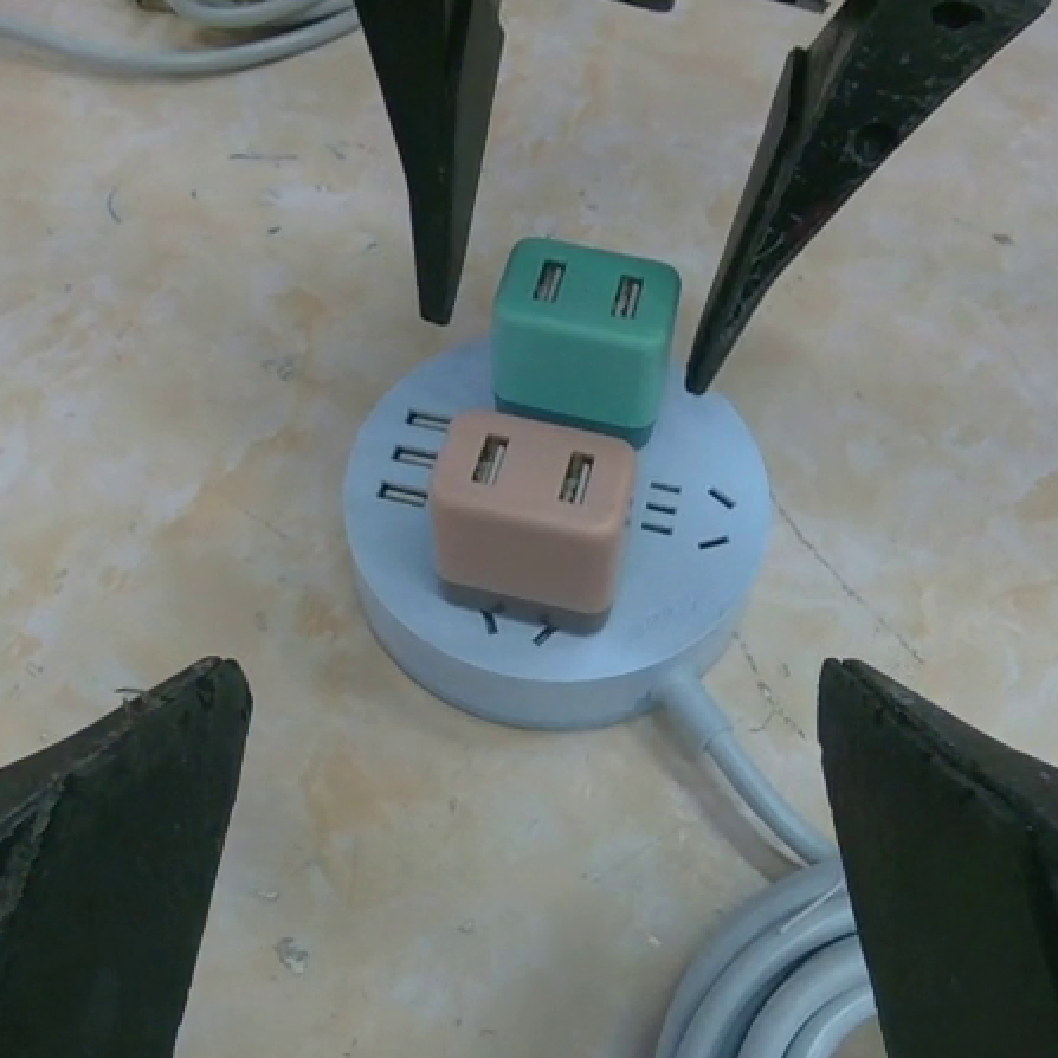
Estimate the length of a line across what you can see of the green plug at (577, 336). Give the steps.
True size ≈ 4.0 cm
Edges: (496, 316), (668, 359)
Size in the image = √((668 − 496)² + (359 − 316)²) = 177 px
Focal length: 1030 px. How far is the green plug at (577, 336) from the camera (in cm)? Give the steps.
Depth = focal length × true size ÷ size in the image = 1030 × 4.0 ÷ 177 = 23.3 cm
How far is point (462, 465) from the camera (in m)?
0.21
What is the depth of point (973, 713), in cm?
26.1
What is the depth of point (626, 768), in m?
0.25
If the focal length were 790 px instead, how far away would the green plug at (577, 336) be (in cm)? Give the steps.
Depth = focal length × true size ÷ size in the image = 790 × 4.0 ÷ 177 = 17.9 cm
